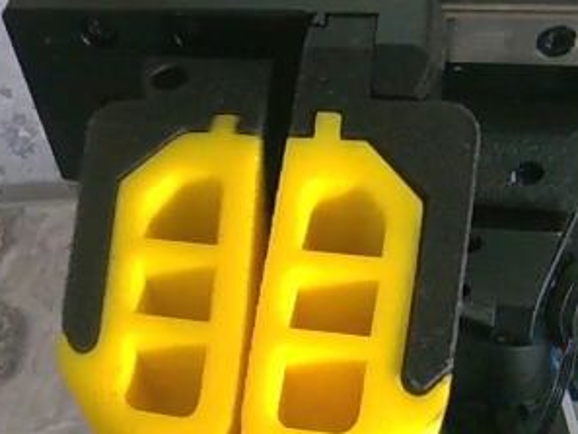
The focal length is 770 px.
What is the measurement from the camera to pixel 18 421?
1.603ft

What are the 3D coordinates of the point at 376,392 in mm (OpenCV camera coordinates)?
(11, 22, 95)

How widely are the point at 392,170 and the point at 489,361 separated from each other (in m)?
0.35

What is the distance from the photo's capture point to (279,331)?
9.9cm

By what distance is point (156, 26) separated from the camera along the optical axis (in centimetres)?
12.2

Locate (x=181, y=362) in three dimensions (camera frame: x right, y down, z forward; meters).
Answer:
(-0.014, 0.020, 0.101)

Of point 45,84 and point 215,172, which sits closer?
point 215,172

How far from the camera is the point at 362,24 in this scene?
0.385ft

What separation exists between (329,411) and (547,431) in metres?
0.38

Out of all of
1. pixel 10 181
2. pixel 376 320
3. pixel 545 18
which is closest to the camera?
pixel 376 320

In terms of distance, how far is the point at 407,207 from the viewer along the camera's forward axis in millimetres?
104

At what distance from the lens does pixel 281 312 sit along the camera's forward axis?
0.10 meters

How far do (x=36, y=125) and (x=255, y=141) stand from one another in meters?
0.70

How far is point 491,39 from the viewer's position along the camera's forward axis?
130 mm

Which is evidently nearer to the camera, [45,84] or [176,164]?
[176,164]

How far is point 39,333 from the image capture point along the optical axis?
55.9 cm

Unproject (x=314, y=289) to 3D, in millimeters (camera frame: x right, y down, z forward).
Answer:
(3, 10, 102)

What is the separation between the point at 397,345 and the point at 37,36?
77 mm

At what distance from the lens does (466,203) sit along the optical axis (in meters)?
0.10

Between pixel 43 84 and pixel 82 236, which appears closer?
pixel 82 236

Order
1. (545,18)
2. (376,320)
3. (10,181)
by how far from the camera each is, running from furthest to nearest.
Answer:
1. (10,181)
2. (545,18)
3. (376,320)

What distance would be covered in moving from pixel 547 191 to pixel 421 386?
6.3 cm

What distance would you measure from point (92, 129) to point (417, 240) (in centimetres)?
4.9
